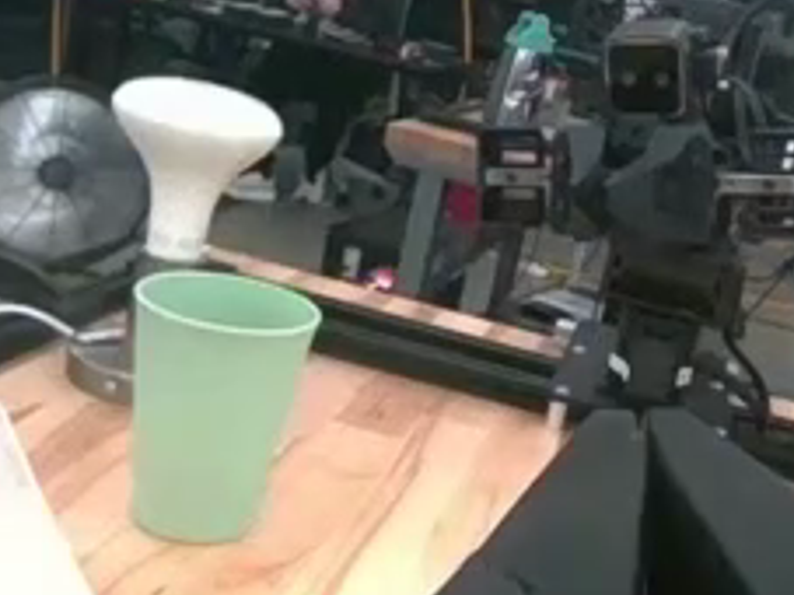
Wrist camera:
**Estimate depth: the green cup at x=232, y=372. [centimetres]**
48.1 centimetres, roughly.

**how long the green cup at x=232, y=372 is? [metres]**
Maybe 0.124 metres.

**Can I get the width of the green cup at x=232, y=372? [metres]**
0.067 metres

